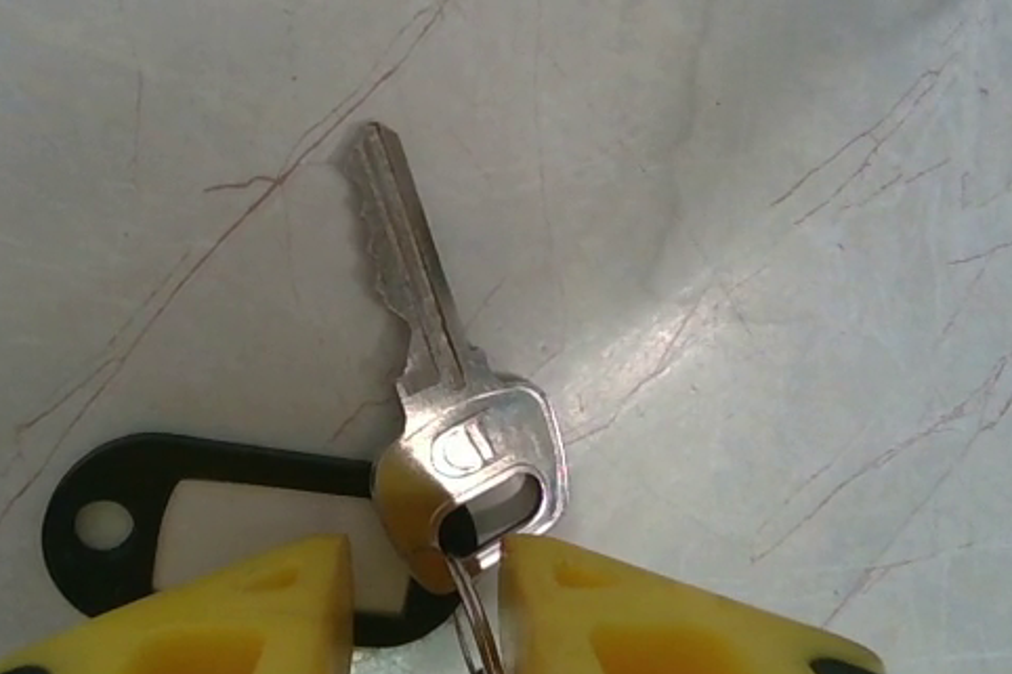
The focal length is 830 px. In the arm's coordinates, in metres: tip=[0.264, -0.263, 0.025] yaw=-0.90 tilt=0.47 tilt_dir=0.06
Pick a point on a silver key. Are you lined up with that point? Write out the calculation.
Silver key: pixel (479, 427)
Going straight down, the gripper lands at: (423, 575)
Gap right in the picture ~ 0.007 m
Gap up in the picture ~ 0.016 m
Picture right, in the arm's axes = (cos(yaw), sin(yaw)) = (cos(-0.90), sin(-0.90)) = (0.622, -0.783)
Picture up, in the arm's axes = (-sin(yaw), cos(yaw)) = (0.783, 0.622)
Move = gap right * picture right + gap up * picture up = 0.007 * (0.622, -0.783) + 0.016 * (0.783, 0.622) = (0.017, 0.004) m
New position = tip + move = (0.264, -0.263) + (0.017, 0.004) = (0.281, -0.259) m
Distance to move = sqrt(0.017**2 + 0.004**2) = 0.017 m
Lined up (within 0.02 m)? 0.017 < 0.02, so yes
